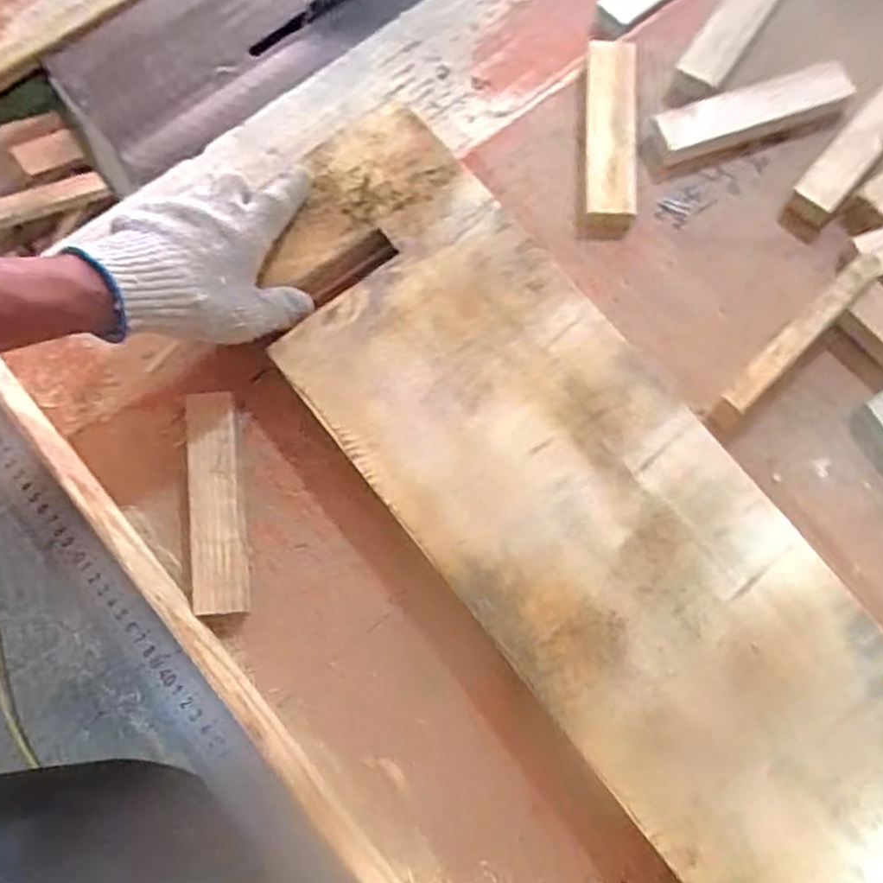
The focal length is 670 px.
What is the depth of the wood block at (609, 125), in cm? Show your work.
Edges: (610, 41), (609, 233)
Physical span ≈ 15.0 cm
Span in the image = sqrt((610 - 609)^2 + (233 - 41)^2) = 192 px
Depth = focal length * physical span / span in the image = 670 * 15.0 / 192 = 52.3 cm
